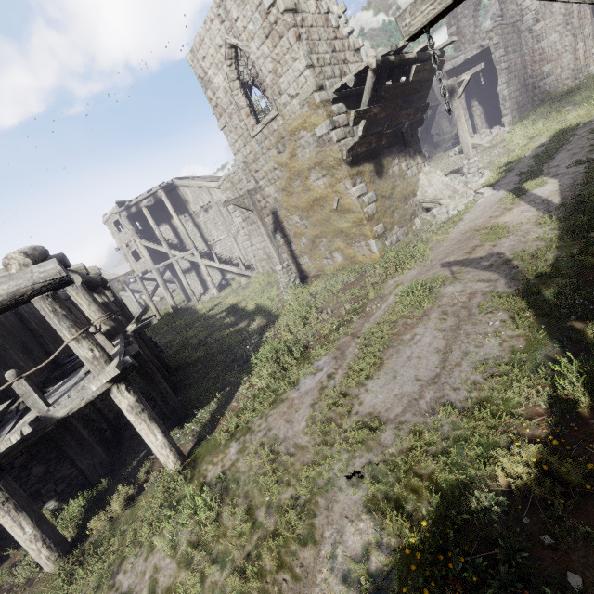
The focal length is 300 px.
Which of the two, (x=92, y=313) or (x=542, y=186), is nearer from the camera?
(x=92, y=313)

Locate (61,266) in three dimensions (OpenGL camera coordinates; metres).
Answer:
(-4.63, 0.59, -5.84)

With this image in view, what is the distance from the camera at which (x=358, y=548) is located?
3.41 m

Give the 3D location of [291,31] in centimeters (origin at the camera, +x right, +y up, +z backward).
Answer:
(-17, 867, -969)

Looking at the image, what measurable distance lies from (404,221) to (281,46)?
7.96 meters

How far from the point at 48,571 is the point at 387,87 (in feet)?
49.5

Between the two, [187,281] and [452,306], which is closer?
[452,306]

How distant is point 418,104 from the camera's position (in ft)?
41.0

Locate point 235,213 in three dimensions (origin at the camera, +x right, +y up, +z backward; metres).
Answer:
(-4.04, 5.50, -19.44)

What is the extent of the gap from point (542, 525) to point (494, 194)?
39.5 ft

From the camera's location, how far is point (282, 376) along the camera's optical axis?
7.60 metres

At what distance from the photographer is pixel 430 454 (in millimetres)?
4012

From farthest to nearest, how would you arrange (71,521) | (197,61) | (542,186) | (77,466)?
(197,61) → (542,186) → (77,466) → (71,521)

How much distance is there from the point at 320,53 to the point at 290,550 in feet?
44.3

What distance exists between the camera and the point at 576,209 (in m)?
7.91

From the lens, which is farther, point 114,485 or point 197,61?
point 197,61

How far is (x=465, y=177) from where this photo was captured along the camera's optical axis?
576 inches

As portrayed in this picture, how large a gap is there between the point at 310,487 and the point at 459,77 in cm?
1657

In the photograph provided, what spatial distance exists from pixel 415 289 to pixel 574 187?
6.15 metres

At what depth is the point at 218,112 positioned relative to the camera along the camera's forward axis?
1398cm

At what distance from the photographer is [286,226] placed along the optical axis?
583 inches

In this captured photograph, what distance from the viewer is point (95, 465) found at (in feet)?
24.9

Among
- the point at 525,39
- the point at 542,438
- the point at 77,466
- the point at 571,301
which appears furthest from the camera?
the point at 525,39
